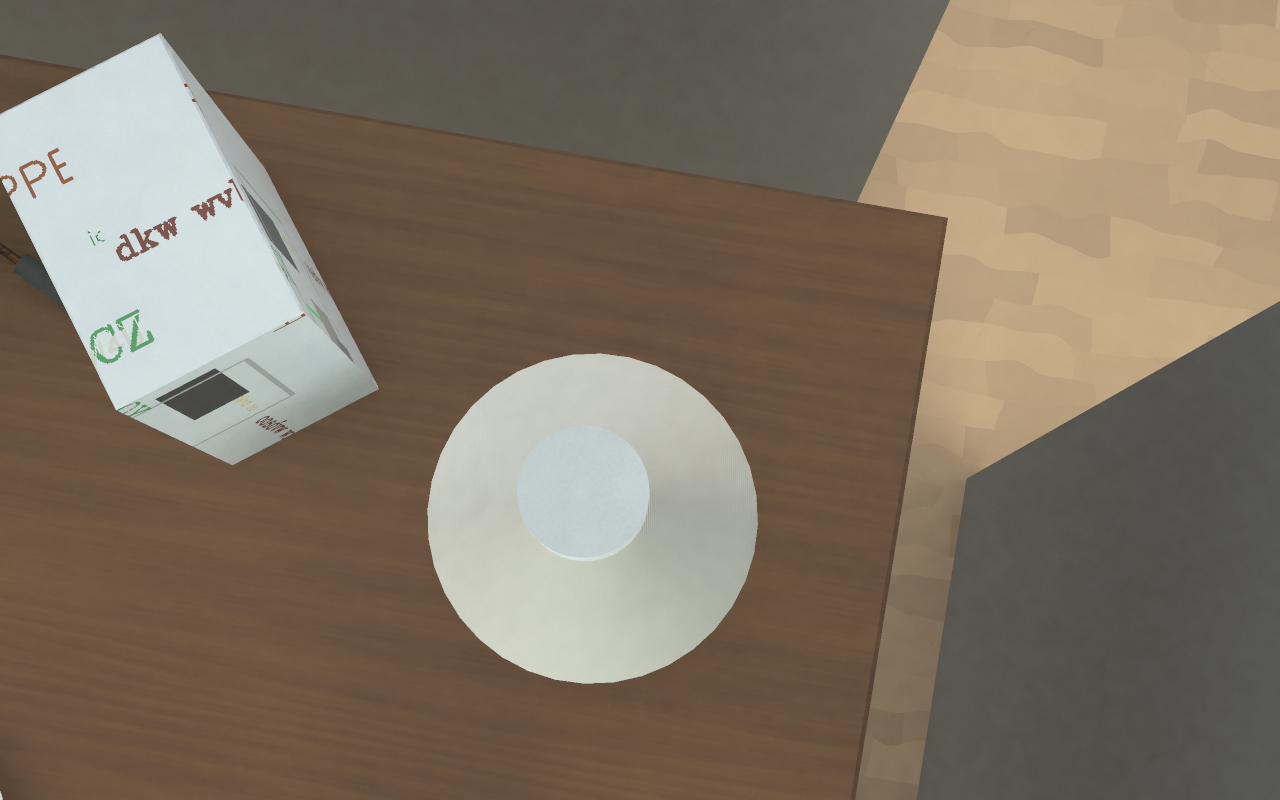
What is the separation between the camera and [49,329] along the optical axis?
760 millimetres

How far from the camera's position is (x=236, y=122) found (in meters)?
0.77

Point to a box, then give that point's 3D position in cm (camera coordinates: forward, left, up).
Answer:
[177,257], at (59.2, 14.1, 4.3)

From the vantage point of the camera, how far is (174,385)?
59.4cm

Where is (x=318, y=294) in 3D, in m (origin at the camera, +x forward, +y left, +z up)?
(0.694, 0.115, 0.038)

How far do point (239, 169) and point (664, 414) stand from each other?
0.683 feet

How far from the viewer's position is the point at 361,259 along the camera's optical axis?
0.76 metres

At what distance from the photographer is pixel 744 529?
50.9cm

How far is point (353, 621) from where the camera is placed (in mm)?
744

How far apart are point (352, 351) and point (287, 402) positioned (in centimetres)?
3.4

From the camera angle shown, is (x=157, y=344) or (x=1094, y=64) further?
(x=1094, y=64)

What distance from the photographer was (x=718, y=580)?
502 mm

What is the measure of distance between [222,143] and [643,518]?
24.9 centimetres

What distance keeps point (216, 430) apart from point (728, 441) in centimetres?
24.0

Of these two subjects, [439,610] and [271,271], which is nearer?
[271,271]

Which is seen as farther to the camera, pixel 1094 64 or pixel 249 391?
pixel 1094 64

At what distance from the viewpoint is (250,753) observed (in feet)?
2.42

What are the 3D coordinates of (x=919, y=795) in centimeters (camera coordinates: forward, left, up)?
(162.7, -23.4, -33.1)
